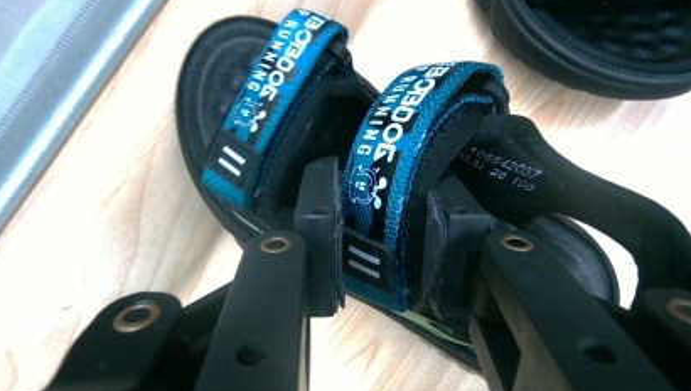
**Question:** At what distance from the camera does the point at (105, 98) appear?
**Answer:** Around 168 millimetres.

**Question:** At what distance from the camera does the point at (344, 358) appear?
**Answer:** Around 165 millimetres.

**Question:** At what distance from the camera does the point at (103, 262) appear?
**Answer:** Around 165 millimetres.

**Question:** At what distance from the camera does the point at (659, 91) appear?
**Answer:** Around 136 millimetres.

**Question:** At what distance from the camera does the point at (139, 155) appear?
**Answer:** Around 167 millimetres.

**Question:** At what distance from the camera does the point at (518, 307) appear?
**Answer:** Around 61 millimetres.

